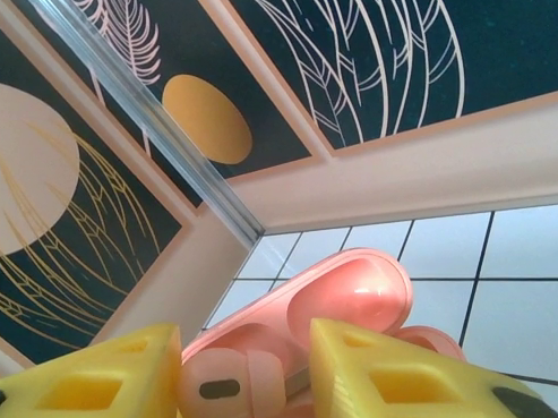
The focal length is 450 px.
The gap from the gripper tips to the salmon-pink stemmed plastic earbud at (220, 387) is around 1.1 centimetres.
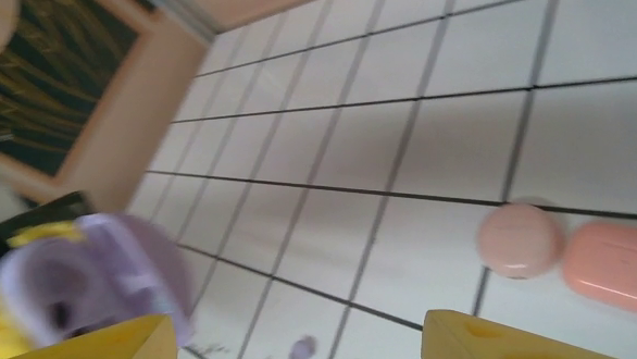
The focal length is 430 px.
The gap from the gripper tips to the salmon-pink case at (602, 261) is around 22.0 centimetres.
